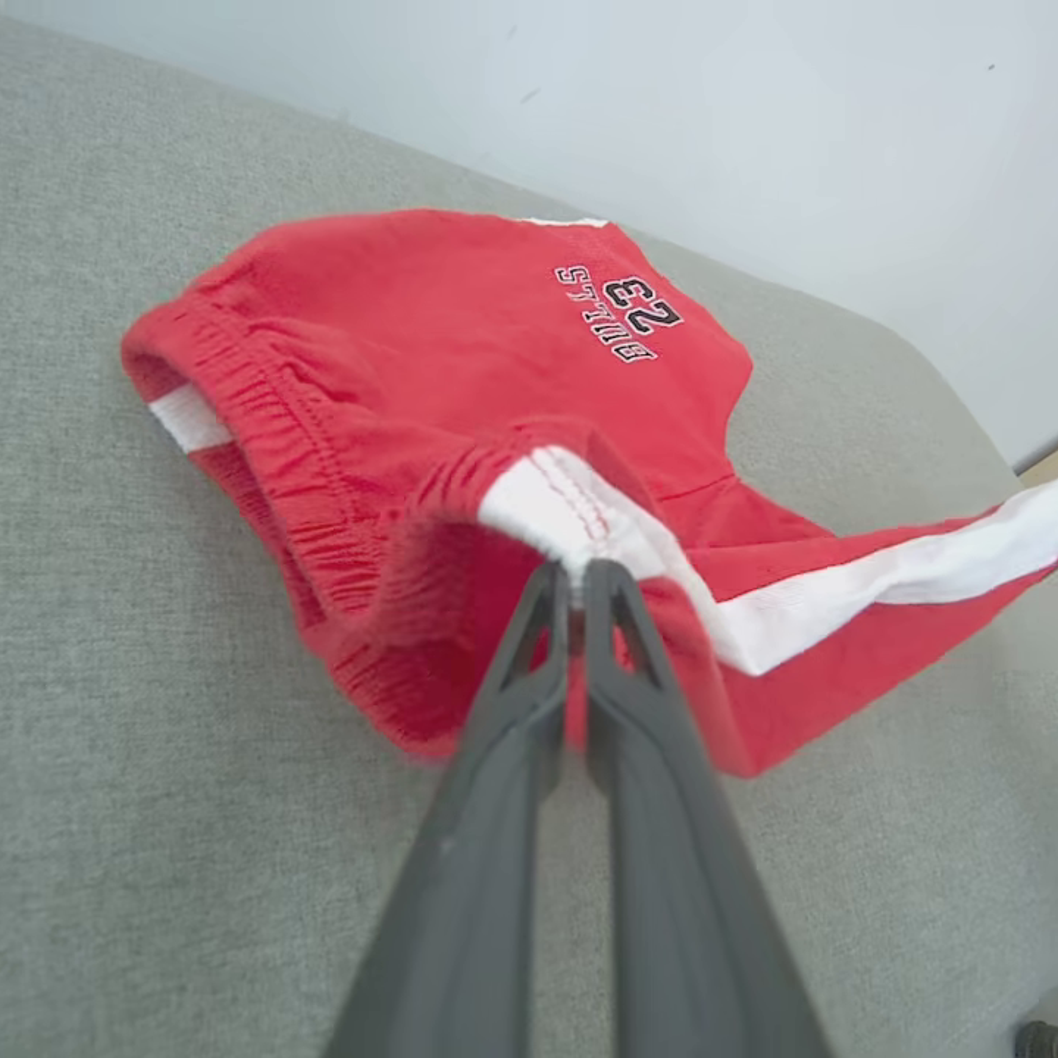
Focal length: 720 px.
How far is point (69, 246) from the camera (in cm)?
21.3
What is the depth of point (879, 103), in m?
0.634
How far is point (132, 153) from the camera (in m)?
0.253
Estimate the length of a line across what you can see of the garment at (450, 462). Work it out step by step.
True span ≈ 23.1 cm
Edges: (129, 331), (932, 661)
Span in pixels = sqrt((932 - 129)^2 + (661 - 331)^2) = 868 px
